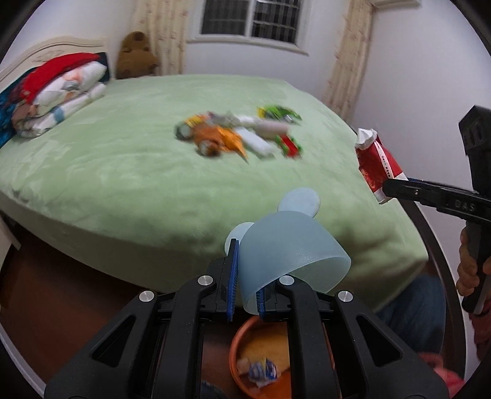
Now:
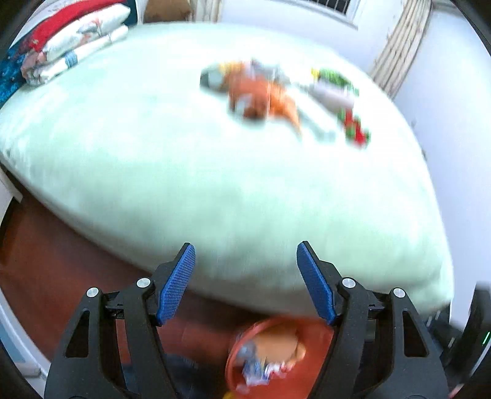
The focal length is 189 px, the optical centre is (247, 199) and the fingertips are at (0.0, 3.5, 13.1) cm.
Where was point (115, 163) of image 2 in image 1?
[126, 190]
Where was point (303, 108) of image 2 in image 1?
[248, 142]
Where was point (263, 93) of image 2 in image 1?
[219, 137]
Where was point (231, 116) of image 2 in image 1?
[198, 155]
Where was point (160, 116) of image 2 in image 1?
[151, 160]
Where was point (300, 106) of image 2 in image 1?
[246, 141]
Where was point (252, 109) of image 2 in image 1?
[212, 150]
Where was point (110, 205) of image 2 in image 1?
[125, 218]
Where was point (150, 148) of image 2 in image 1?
[149, 179]
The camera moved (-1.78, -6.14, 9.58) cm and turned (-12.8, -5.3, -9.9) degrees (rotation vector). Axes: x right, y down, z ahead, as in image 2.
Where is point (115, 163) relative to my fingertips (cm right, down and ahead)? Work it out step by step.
Same point in image 1: (126, 190)
Lens distortion: significant, but it mostly cancels in the depth
With the camera's turn undone = (126, 190) rotated by (12.8, 5.3, 9.9) degrees = (151, 129)
Parallax in x = 151 - 115 = 36 px
Pixels from centre = 151 - 247 = -96 px
Depth = (focal length · move right - pixels from centre · move ahead) / parallax = (189 · (-1.78) - (-96) · 9.58) / 36 = (-336.42 - (-919.68)) / 36 = 583.26 / 36 = 16.2 cm
Right of the camera ≈ -13.9 cm
Down from the camera ≈ -3.8 cm
Offset = (right, down, depth) - fingertips = (-13.9, -3.8, 16.2) - (0.0, 3.5, 13.1) = (-13.9, -7.3, 3.1) cm
Between the fingers? no
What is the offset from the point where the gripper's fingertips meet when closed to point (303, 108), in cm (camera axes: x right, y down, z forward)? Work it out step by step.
Same point in image 1: (248, 142)
Lens distortion: too large to triangulate
Estimated depth ≈ 23.2 cm
Right of the camera ≈ 7.9 cm
Down from the camera ≈ -12.6 cm
Offset = (right, down, depth) - fingertips = (7.9, -12.6, 23.2) - (0.0, 3.5, 13.1) = (7.9, -16.1, 10.1) cm
Between the fingers? no
